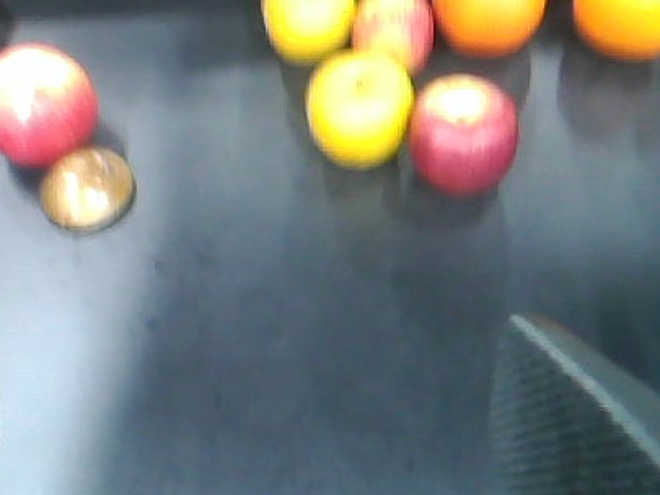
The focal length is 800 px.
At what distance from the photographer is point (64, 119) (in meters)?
0.59

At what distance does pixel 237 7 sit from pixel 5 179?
0.902 ft

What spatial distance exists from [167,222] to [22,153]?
125 millimetres

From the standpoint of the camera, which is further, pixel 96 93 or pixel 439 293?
pixel 96 93

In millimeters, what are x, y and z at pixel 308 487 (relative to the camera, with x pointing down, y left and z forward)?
(138, 14, 484)

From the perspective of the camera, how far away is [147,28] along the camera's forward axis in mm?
743

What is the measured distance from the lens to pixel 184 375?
1.725 ft

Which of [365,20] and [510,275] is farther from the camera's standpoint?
[365,20]

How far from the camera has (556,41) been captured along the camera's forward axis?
0.72 metres

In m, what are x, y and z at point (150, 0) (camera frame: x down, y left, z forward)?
(-0.235, 0.170, 0.739)

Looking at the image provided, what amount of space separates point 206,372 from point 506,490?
19.1 cm

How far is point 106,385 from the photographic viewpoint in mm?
521

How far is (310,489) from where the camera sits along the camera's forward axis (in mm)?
483

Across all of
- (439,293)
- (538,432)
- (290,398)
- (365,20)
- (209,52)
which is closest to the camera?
(538,432)

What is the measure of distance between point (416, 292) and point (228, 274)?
0.13 m

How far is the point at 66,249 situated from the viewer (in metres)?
0.59

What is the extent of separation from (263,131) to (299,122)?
1.22 inches

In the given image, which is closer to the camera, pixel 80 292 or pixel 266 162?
pixel 80 292

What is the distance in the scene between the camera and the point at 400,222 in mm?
601

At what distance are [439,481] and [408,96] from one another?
27.3cm

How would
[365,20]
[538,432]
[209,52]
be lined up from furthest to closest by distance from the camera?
[209,52]
[365,20]
[538,432]

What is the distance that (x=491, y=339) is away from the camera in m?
0.54

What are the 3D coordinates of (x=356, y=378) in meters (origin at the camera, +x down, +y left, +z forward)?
(0.082, -0.015, 0.525)
